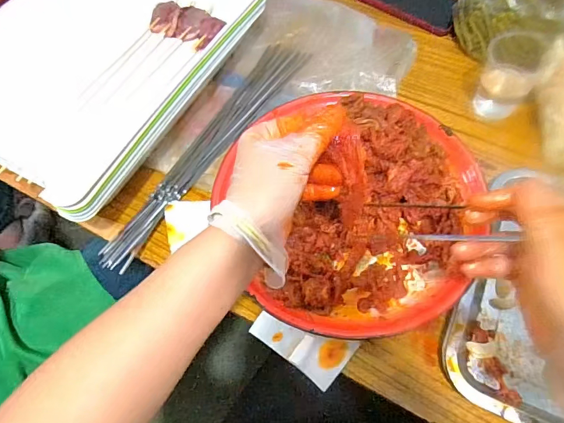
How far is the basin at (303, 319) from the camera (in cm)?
41.9
